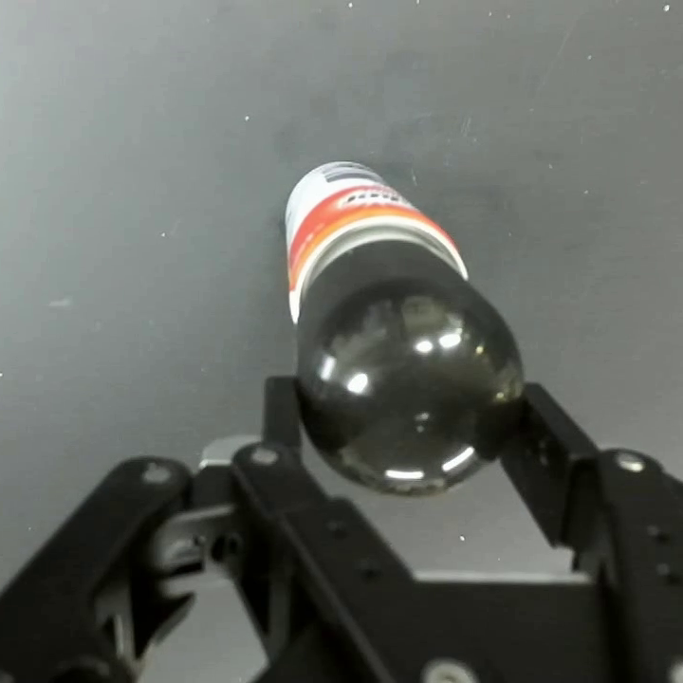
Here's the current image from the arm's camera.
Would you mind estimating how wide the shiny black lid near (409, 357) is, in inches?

Around 1.9 inches across.

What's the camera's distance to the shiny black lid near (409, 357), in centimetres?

It's about 14.5 centimetres away.

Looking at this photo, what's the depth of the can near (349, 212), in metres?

Somewhere near 0.209 metres.

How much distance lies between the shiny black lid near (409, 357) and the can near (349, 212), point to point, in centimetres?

Estimated: 7.8 centimetres.

